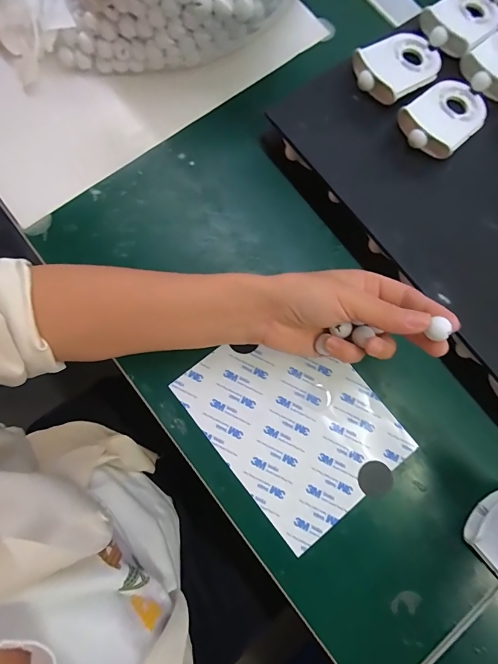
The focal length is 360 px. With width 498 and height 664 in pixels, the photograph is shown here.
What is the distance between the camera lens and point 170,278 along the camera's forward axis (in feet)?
0.88

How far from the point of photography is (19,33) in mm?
349

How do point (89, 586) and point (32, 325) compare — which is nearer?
point (89, 586)

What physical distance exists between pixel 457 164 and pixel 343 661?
0.43 metres

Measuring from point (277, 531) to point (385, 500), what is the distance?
94 millimetres

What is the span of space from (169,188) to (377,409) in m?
0.28

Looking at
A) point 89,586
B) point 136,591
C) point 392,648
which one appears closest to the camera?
point 89,586

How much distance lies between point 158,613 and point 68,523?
0.09 meters

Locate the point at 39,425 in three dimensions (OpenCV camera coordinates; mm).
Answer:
(-299, 133, 508)

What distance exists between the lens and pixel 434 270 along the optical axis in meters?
0.30

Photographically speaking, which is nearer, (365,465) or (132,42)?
(365,465)

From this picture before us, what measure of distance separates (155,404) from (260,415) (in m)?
0.09

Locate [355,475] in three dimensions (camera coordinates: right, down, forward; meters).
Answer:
(0.089, 0.121, 0.300)

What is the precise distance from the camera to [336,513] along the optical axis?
29.3cm

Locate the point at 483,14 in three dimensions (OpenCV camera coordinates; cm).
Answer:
(23.6, -31.9, 35.8)

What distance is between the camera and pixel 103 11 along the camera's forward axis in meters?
0.32

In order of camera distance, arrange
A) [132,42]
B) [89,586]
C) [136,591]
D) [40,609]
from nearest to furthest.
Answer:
[40,609] → [89,586] → [136,591] → [132,42]

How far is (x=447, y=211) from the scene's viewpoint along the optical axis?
315 mm

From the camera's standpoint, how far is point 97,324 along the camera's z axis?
25.0cm

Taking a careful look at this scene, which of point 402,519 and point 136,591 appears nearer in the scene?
point 136,591

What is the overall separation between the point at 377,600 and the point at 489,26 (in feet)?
1.76

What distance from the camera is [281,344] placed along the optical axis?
0.884 ft

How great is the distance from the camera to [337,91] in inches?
13.13
